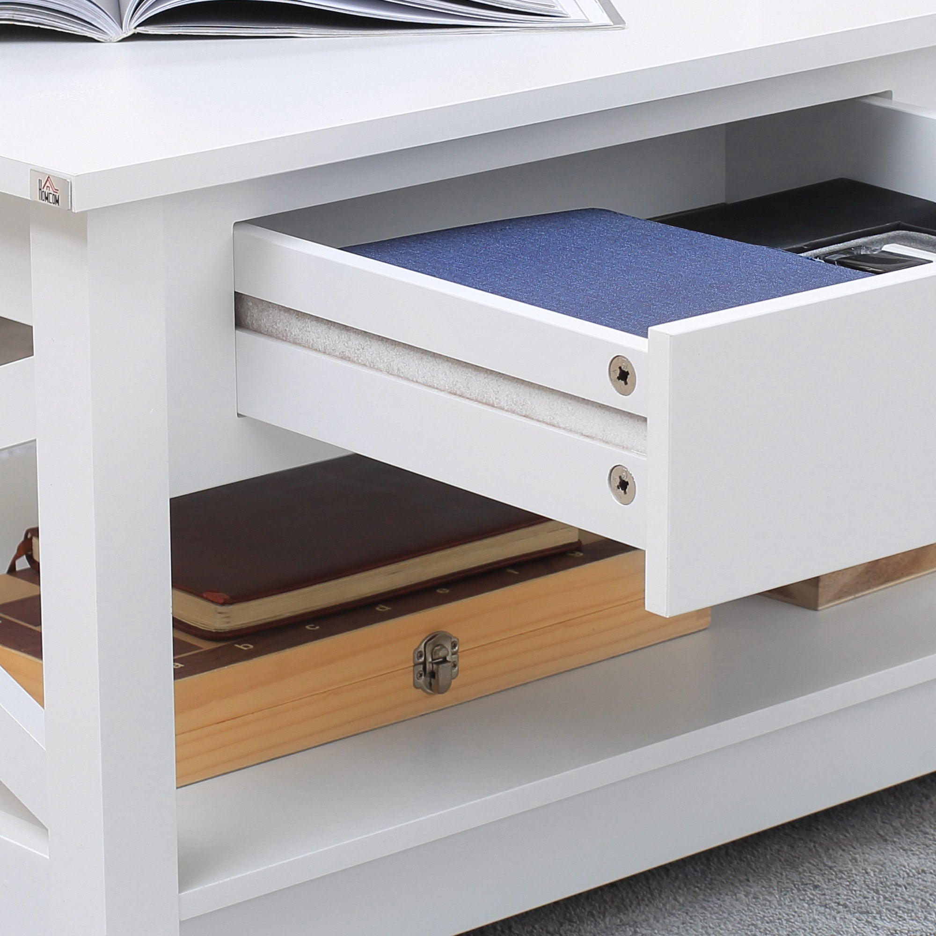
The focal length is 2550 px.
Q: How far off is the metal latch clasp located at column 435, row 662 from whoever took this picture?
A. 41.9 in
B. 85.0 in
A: A.
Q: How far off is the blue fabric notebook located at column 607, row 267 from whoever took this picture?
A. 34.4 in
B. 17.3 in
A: A.
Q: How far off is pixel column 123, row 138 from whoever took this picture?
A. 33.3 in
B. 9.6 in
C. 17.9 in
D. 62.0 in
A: A.
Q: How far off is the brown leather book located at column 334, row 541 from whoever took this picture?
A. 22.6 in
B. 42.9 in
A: B.
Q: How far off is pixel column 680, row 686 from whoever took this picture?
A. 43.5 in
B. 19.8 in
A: A.
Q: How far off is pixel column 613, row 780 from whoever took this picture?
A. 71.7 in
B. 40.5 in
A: B.
